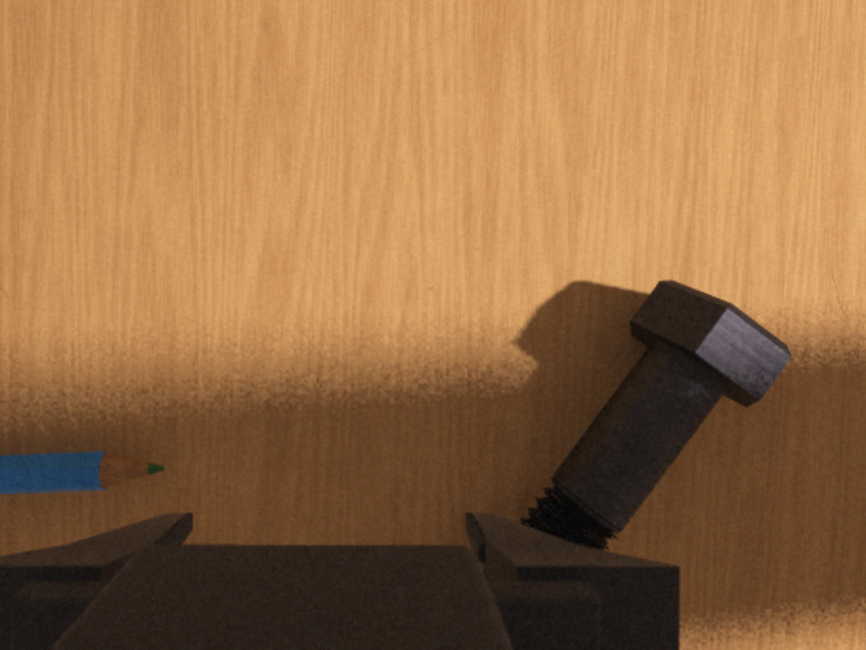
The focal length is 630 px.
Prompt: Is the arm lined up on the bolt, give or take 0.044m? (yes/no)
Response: No.

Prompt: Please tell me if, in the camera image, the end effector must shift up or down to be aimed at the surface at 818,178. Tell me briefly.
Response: Up, in its own frame.

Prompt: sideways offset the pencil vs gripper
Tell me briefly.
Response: Looks like 0.079m to the left.

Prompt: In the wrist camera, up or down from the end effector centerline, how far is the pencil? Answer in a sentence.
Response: Shift 0.008m up to line up.

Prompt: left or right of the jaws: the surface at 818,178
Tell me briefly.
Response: Right, judging by the image.

